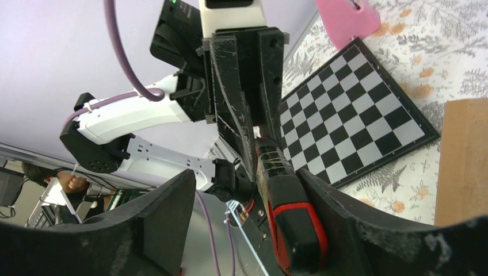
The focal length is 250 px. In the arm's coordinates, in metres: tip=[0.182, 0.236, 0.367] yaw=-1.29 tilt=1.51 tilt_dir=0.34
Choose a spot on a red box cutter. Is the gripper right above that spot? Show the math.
Red box cutter: pixel (300, 244)
Going straight down, the gripper lands at: (433, 252)
Gap right in the picture ≈ 0.043 m (measured in the arm's xy plane; from this camera angle, the point appears left of the landing spot)
Gap up in the picture ≈ -0.050 m (measured in the arm's xy plane; from this camera angle, the point appears above the landing spot)
Picture right, in the arm's axes = (cos(yaw), sin(yaw)) = (cos(-1.29), sin(-1.29)) = (0.277, -0.961)
Picture up, in the arm's axes = (-sin(yaw), cos(yaw)) = (0.961, 0.277)
Move = gap right * picture right + gap up * picture up = 0.043 * (0.277, -0.961) + (-0.050) * (0.961, 0.277) = (-0.036, -0.055) m
Goal = tip + move = (0.182, 0.236) + (-0.036, -0.055) = (0.146, 0.181) m
Length of the move = sqrt((-0.036)^2 + (-0.055)^2) = 0.066 m
Lined up (within 0.02 m)? 0.066 >= 0.02, so no
